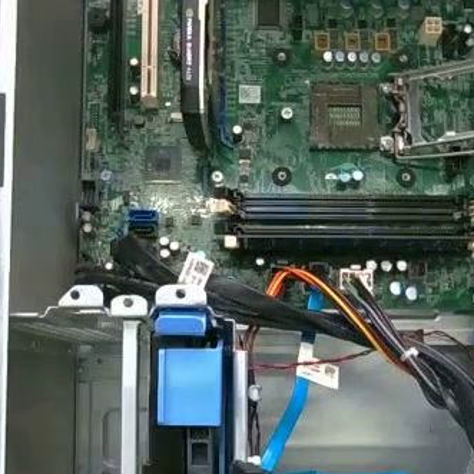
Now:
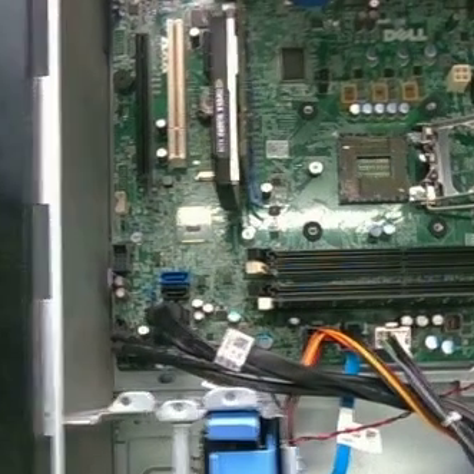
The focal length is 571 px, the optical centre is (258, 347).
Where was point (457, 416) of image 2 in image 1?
[415, 351]
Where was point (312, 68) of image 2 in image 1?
[287, 15]
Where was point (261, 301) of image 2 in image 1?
[227, 239]
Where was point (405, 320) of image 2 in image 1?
[370, 264]
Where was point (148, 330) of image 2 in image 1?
[113, 265]
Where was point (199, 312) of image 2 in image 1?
[166, 250]
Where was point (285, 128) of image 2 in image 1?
[258, 73]
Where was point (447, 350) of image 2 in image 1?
[411, 296]
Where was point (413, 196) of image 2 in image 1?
[382, 146]
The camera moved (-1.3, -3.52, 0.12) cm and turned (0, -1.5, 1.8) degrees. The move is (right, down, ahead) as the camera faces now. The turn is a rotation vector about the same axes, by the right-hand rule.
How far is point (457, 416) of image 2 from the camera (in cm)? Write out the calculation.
Same point in image 1: (415, 351)
Lens distortion: small
With the camera's turn undone = (415, 351) rotated by (0, 1.5, -1.8) degrees = (431, 346)
Parallax in y = 346 - 416 = -70 px
Pixels from centre = 346 - 347 = -1 px
Depth = (focal length * move down - pixels from centre * move ahead) / parallax = (571 * (-3.52) - (-1) * 0.12) / (-70) = (-2009.92 - (-0.12)) / (-70) = -2009.8 / (-70) = 28.7 cm
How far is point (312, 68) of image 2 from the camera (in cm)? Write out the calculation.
Same point in image 1: (287, 15)
Lens distortion: small
With the camera's turn undone = (287, 15) rotated by (0, 1.5, -1.8) degrees = (292, 14)
Parallax in y = 14 - 68 = -54 px
Pixels from centre = 14 - 347 = -333 px
Depth = (focal length * move down - pixels from centre * move ahead) / parallax = (571 * (-3.52) - (-333) * 0.12) / (-54) = (-2009.92 - (-39.96)) / (-54) = -1969.96 / (-54) = 36.5 cm
